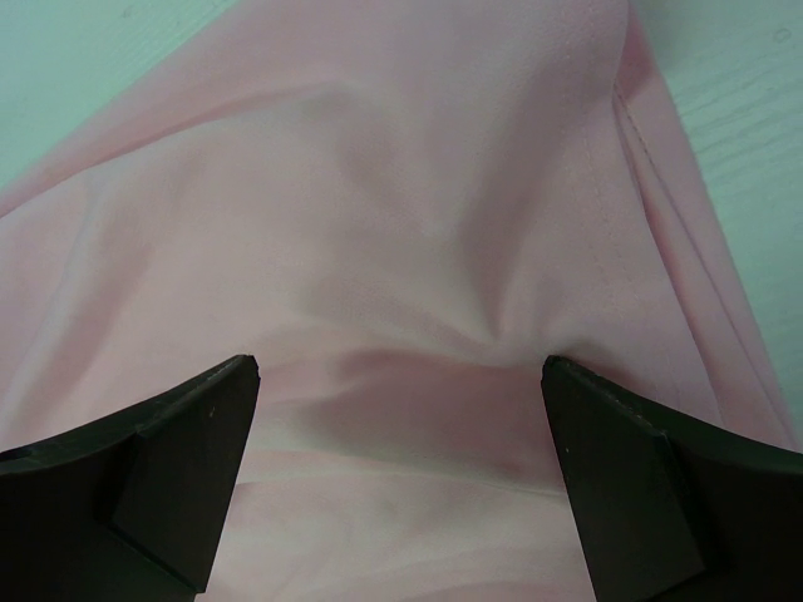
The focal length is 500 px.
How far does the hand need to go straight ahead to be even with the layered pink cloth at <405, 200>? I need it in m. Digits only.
0.041
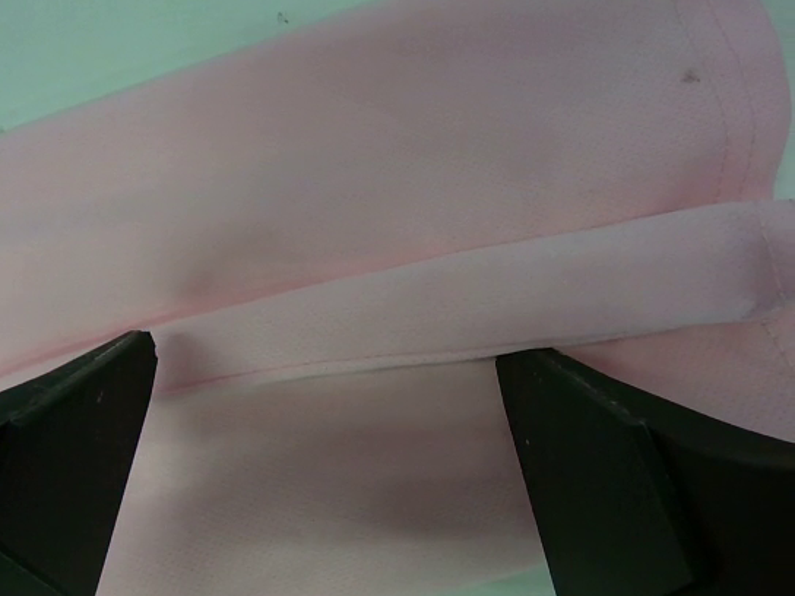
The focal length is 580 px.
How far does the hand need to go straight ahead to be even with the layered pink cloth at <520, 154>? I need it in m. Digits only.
0.042
